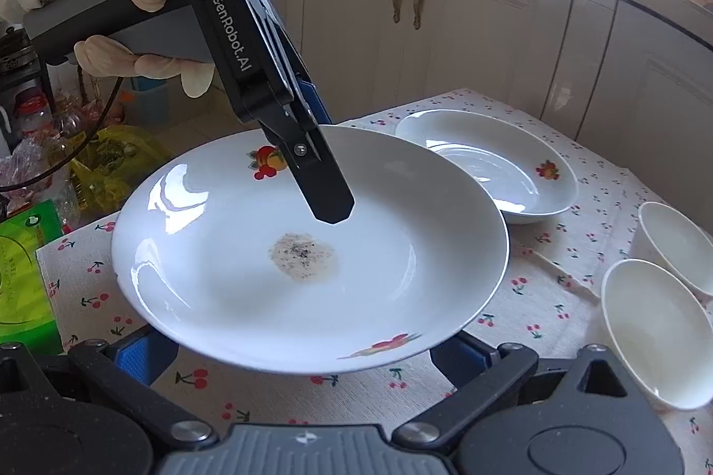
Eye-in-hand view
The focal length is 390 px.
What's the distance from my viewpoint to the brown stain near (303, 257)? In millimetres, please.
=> Approx. 172 mm
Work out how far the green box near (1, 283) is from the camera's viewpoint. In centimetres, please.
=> Approx. 47.5 cm
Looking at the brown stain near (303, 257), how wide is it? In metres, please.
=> Approx. 0.030 m
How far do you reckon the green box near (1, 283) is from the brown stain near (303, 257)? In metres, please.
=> Approx. 0.578 m
